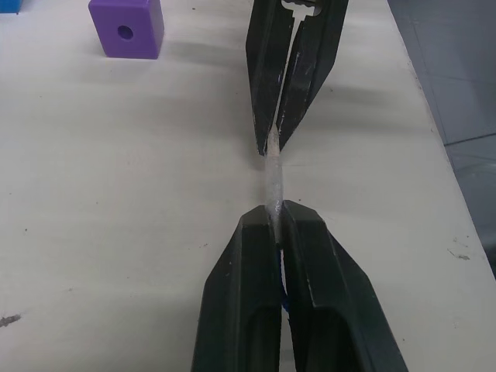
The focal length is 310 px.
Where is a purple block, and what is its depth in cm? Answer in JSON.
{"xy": [129, 25], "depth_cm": 15.2}
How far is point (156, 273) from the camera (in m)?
0.104
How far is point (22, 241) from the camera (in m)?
0.108
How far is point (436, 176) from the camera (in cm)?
13.5
